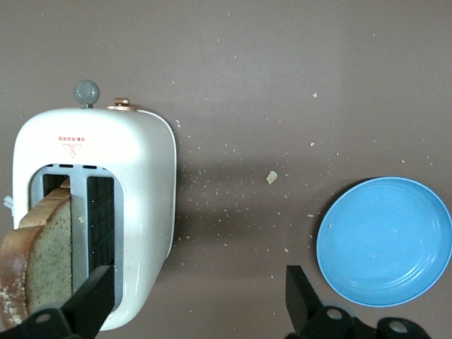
How far away from the viewer does the toaster at pixel (115, 151) sit? In mm, please. No need to be exact.
Around 260mm.
How far away from the viewer does the grey knob at pixel (87, 90) sit? In mm, please. No need to be exact.
Around 272mm.
How far away from the viewer does the brown slice at pixel (35, 254) sit? In mm, please. No need to be exact.
Around 216mm.
left or right of the gripper, the toaster at pixel (115, 151)?
Left.
Figure out if the end effector must move up or down in its own image frame to point at the toaster at pixel (115, 151).
Up.
